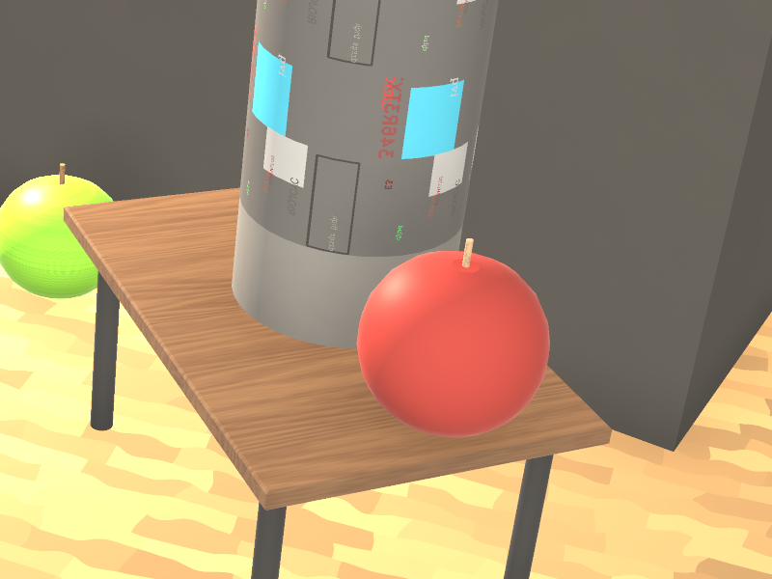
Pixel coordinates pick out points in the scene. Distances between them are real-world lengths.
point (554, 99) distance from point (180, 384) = 23.2 cm.
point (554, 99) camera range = 80.0 cm.
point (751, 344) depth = 94.1 cm.
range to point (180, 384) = 66.7 cm.
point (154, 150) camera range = 91.1 cm.
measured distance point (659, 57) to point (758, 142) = 6.2 cm.
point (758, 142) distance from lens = 79.2 cm.
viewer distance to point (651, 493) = 81.1 cm.
